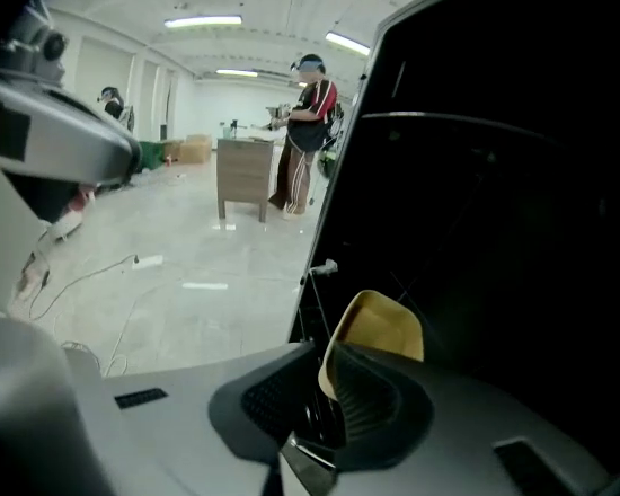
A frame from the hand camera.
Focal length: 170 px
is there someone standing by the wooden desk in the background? yes, there is
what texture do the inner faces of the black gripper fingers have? ridged
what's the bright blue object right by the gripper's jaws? the object by the jaws is yellow, not blue, and it looks like a tray or shallow container.
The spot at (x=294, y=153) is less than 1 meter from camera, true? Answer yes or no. No.
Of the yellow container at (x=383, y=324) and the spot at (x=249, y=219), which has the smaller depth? The yellow container at (x=383, y=324).
